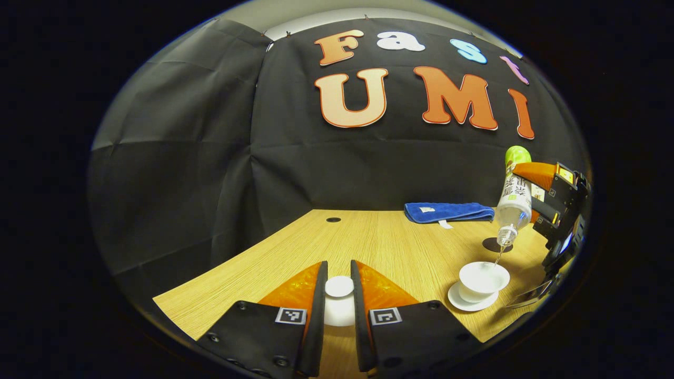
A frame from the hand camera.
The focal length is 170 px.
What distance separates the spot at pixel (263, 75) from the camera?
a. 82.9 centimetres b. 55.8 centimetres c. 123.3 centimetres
b
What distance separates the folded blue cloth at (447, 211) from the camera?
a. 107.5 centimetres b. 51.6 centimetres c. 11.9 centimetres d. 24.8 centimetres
b
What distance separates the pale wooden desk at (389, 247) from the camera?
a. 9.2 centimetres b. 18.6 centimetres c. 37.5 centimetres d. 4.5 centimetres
c
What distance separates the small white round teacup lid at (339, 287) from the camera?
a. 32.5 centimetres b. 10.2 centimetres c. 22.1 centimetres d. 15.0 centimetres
b
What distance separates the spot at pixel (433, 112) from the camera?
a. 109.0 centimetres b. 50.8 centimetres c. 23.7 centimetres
b
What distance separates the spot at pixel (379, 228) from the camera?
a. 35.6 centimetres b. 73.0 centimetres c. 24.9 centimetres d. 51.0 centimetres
d
